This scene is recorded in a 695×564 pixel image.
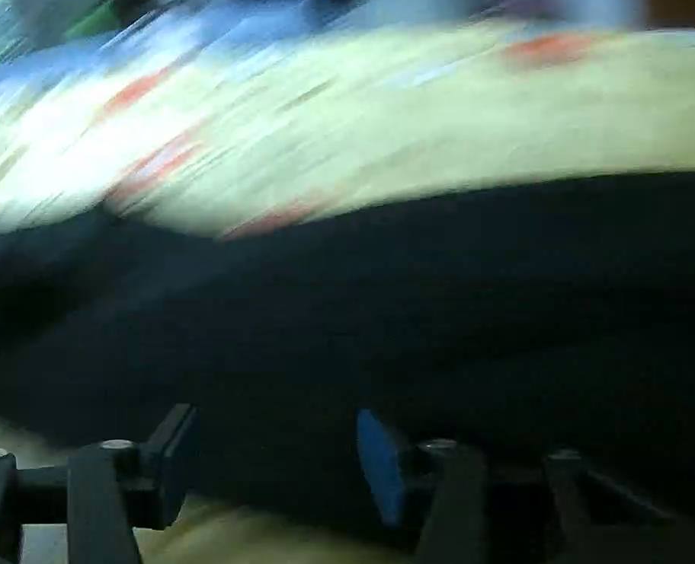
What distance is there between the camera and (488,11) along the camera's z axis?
6.506 feet

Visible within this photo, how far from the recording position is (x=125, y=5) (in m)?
2.550

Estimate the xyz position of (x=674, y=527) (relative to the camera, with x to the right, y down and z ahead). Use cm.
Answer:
(4.6, 3.3, 6.4)

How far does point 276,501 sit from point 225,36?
1.176 meters

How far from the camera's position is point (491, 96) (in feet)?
1.623

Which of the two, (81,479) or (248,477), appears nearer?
(81,479)

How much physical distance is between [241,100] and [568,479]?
63.3cm

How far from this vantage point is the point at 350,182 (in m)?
0.414

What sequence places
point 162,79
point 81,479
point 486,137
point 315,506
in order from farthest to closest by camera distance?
point 162,79, point 486,137, point 315,506, point 81,479

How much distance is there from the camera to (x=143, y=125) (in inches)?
25.87

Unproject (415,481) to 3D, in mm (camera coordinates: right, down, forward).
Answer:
(12, 34, 93)

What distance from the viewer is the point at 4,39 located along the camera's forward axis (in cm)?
199.5

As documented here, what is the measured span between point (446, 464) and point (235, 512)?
0.108m

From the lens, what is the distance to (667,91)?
43.9 cm

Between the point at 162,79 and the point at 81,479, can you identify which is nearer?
the point at 81,479

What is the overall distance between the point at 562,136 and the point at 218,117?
0.377m

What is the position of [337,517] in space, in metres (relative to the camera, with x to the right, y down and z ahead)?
(-0.002, 0.074, 0.168)

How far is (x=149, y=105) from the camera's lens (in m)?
0.728

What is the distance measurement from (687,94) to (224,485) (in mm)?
491

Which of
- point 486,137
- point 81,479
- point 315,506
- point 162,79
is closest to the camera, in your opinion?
point 81,479

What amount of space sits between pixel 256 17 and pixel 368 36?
48.6cm

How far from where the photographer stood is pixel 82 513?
6.8cm
